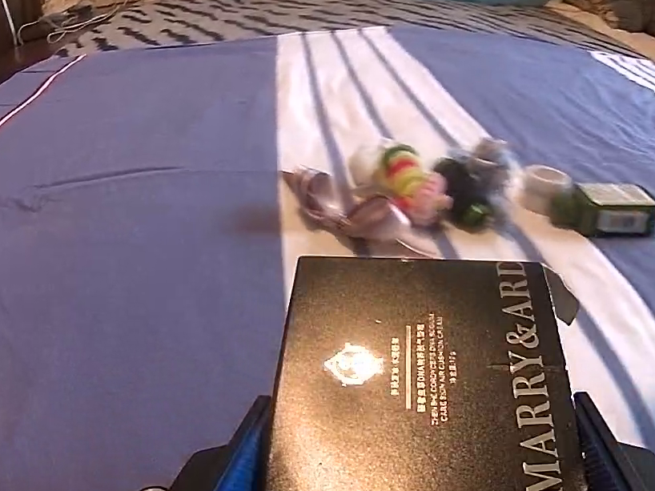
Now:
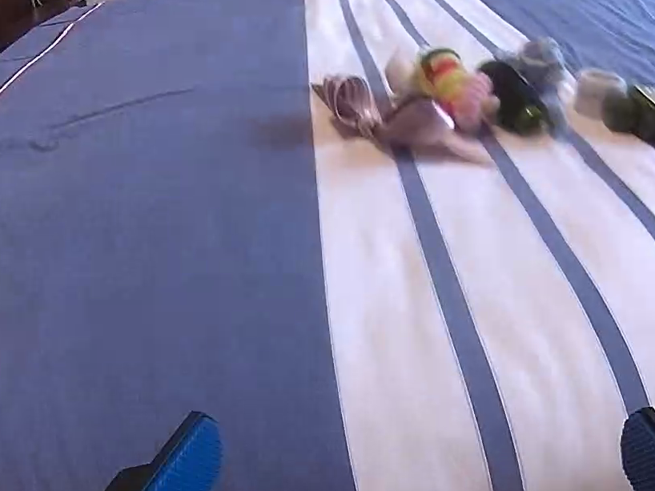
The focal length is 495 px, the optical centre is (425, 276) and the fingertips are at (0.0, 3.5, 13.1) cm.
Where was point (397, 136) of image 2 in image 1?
[357, 231]
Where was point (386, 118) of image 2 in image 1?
[348, 214]
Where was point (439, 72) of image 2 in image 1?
[397, 170]
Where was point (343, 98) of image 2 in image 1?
[310, 192]
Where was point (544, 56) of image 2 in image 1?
[494, 157]
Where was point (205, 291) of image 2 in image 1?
[185, 366]
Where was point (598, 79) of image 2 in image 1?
[544, 177]
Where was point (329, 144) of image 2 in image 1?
[295, 233]
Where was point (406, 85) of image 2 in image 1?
[367, 181]
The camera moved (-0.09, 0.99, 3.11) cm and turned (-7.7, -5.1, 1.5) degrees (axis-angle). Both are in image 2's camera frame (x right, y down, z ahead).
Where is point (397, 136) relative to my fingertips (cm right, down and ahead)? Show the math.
Same point in image 1: (357, 231)
Lens distortion: too large to triangulate
Depth ≈ 26.1 cm
Right of the camera ≈ -1.5 cm
Down from the camera ≈ -7.6 cm
Offset = (right, down, depth) − fingertips = (-1.5, -7.6, 26.1) − (0.0, 3.5, 13.1) = (-1.5, -11.1, 13.0) cm
Between the fingers? no
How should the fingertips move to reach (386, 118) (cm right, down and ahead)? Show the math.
Same point in image 1: (348, 214)
Lens distortion: too large to triangulate
Depth ≈ 26.2 cm
Right of the camera ≈ -2.1 cm
Down from the camera ≈ -8.7 cm
Offset = (right, down, depth) − fingertips = (-2.1, -8.7, 26.2) − (0.0, 3.5, 13.1) = (-2.1, -12.2, 13.1) cm
Between the fingers? no
